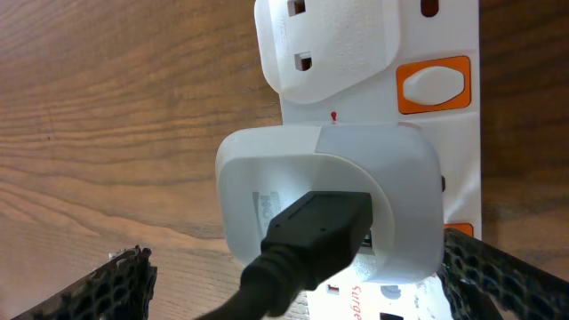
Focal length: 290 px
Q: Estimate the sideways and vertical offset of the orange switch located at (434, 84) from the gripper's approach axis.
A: Right 4.6 cm, up 5.5 cm
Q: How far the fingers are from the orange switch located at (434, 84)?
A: 7.4 cm
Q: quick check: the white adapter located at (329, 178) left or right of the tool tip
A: Right
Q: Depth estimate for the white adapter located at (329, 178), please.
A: 7.2 cm
